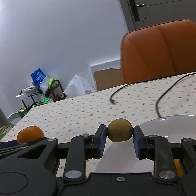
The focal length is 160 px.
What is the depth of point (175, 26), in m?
0.64
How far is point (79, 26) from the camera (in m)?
1.62
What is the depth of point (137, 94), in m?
0.45
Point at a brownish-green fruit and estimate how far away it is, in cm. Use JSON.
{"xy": [119, 130], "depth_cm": 13.5}
